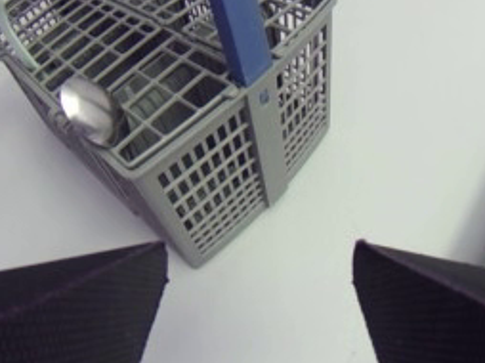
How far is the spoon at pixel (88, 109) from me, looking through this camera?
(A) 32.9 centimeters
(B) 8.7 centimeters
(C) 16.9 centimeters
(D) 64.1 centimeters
(C)
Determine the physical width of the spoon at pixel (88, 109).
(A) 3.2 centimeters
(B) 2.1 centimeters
(B)
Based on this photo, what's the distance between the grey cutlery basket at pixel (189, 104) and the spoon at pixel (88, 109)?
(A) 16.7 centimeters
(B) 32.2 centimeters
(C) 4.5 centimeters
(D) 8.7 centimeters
(C)
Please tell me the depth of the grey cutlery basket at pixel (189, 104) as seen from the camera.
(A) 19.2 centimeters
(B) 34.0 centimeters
(A)
